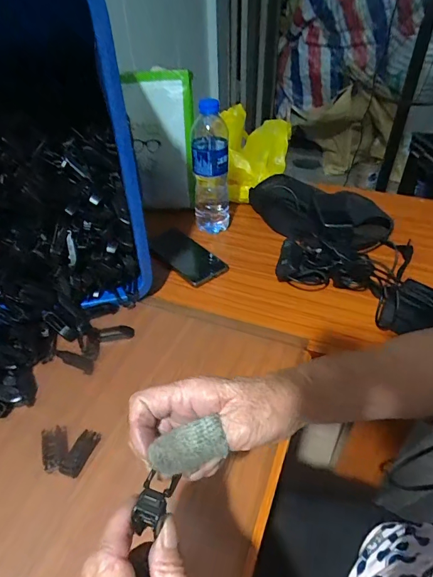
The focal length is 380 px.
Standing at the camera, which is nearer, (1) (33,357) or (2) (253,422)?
(2) (253,422)

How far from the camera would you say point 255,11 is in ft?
4.543

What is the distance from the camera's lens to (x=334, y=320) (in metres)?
0.566

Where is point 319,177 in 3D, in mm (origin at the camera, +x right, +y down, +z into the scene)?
(691, -745, 2546)

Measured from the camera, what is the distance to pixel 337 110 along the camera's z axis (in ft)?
8.011

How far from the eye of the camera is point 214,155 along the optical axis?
63.9 centimetres

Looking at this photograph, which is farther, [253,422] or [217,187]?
[217,187]

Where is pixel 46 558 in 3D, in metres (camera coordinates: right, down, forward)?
(-0.153, 0.244, 0.344)

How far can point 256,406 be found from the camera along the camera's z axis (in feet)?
0.798

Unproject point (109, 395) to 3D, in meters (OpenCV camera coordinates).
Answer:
(-0.132, 0.132, 0.471)

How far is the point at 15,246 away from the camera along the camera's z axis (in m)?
0.530

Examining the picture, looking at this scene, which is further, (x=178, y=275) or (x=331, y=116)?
(x=331, y=116)

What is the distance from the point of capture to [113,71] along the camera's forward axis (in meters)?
0.387

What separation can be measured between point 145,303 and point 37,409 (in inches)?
8.23

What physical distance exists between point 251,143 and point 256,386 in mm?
838

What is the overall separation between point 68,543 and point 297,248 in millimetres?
484

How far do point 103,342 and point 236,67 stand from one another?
1.610m

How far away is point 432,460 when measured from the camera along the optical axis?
483 mm

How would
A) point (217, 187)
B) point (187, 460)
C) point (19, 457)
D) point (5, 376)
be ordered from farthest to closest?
point (217, 187), point (5, 376), point (19, 457), point (187, 460)

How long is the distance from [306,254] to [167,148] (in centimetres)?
35.2

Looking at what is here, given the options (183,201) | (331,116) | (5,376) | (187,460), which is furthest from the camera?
(331,116)

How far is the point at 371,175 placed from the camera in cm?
253.1

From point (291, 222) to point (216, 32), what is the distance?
1.344 meters
